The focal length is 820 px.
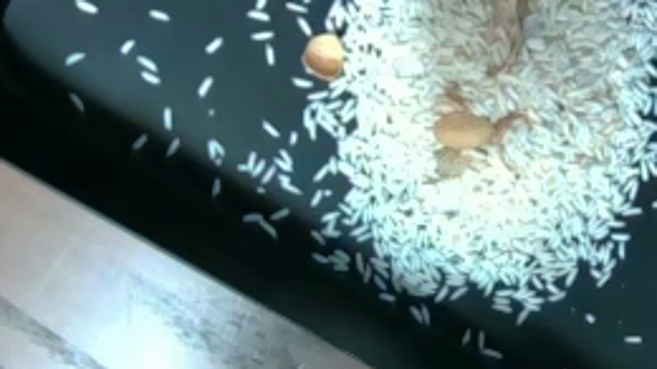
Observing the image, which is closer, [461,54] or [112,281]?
[461,54]

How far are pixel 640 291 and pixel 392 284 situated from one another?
3.40 inches

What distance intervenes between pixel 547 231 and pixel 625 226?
27 millimetres

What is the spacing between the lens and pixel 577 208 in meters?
0.27

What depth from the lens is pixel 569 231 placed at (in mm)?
269

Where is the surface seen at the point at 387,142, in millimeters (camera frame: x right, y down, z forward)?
(20, -13, 265)

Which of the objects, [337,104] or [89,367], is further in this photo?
[89,367]

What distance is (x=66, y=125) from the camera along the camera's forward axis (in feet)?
0.88

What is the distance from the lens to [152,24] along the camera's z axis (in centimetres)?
26.4

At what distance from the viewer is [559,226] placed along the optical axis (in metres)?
0.27

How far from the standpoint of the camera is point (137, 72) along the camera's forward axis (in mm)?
266

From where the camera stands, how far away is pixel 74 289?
28.1 cm

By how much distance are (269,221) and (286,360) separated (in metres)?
0.05

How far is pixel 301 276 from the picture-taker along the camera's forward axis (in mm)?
272

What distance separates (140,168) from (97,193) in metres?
0.02

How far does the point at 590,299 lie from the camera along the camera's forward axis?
0.897 feet

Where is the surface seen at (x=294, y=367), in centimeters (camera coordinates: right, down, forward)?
(-1.1, 6.4, 28.4)

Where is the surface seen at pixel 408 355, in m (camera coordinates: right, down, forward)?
(0.026, 0.056, 0.265)

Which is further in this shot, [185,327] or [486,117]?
[185,327]

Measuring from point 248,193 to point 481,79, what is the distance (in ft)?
0.27
